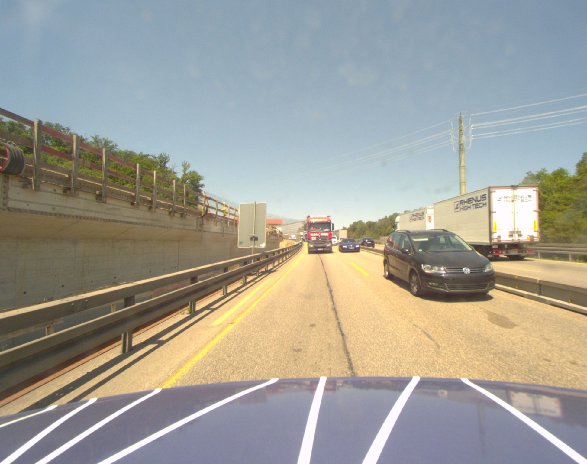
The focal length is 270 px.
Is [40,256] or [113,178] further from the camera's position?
[113,178]

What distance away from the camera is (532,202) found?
1190 cm

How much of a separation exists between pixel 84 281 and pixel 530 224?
18.6 metres

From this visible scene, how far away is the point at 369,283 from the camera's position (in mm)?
9403

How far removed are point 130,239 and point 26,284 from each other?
13.2 ft

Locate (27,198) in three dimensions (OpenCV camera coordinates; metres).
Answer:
(-6.26, -0.78, 7.38)

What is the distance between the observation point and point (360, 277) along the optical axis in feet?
35.5

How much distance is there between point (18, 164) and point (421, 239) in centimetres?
1040

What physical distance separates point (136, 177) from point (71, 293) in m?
4.44

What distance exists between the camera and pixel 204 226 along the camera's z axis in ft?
58.4

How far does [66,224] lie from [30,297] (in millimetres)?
2287

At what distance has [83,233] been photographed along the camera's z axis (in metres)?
9.50

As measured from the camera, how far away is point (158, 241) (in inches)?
571

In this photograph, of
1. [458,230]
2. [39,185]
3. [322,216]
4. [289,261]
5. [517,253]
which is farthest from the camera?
[322,216]

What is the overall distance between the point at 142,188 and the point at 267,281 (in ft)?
19.8

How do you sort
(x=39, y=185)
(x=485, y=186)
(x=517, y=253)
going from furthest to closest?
(x=485, y=186)
(x=517, y=253)
(x=39, y=185)

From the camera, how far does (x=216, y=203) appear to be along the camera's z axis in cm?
1945

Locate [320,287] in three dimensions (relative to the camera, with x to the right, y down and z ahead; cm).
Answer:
(99, 187, 913)

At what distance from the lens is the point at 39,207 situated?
25.2 ft

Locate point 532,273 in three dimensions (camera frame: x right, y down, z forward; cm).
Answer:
(965, 165, 995)

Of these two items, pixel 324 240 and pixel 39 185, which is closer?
pixel 39 185

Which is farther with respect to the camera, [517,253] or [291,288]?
[517,253]

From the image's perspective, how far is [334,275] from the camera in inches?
474
